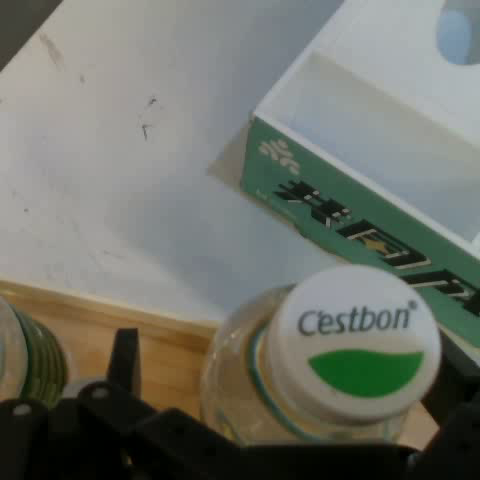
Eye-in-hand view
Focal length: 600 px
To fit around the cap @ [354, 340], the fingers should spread 0.033 m.
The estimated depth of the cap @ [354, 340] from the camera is 0.120 m.
